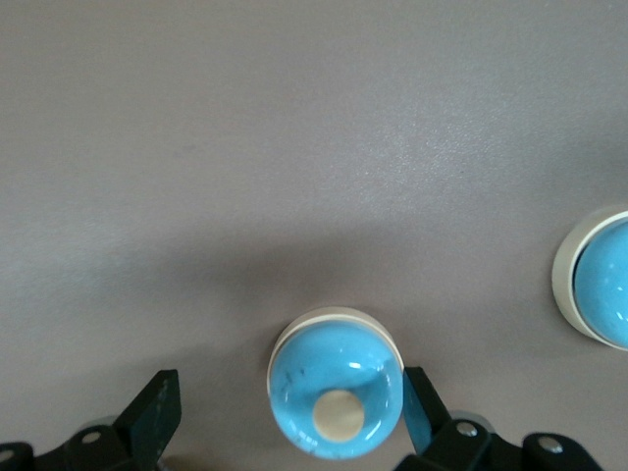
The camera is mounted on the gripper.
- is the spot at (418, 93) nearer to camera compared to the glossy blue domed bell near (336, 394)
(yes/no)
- no
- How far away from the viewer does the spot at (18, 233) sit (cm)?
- Roughly 18.9 centimeters.
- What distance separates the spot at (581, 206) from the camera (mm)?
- 176 millimeters.
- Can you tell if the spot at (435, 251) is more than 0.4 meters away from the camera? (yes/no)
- no
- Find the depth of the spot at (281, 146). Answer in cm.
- The camera is 18.0 centimeters from the spot at (281, 146).
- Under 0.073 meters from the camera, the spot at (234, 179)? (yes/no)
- no
